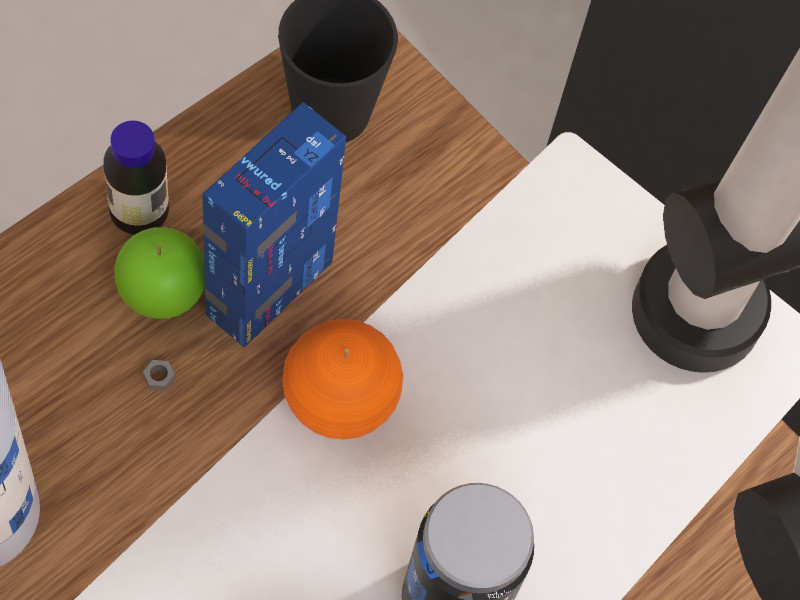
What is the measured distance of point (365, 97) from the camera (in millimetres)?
1318

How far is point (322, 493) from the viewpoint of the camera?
1.263m

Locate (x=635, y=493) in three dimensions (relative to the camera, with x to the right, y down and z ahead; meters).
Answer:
(0.165, 0.136, 1.282)

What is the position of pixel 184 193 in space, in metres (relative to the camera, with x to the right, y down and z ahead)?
(-0.160, -0.079, 1.355)

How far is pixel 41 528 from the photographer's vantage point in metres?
1.236

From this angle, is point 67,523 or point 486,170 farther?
point 486,170

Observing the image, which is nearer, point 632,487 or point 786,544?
point 786,544

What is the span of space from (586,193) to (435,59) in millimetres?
990

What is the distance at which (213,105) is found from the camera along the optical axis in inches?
54.72

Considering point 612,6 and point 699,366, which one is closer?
point 699,366

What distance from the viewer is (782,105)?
1.055 metres

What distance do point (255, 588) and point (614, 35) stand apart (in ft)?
2.782

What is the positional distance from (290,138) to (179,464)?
0.249m

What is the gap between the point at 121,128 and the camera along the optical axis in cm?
125.9

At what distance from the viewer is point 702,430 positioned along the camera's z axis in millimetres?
1307

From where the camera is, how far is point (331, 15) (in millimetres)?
1345

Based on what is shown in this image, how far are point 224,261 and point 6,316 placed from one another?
19.1cm
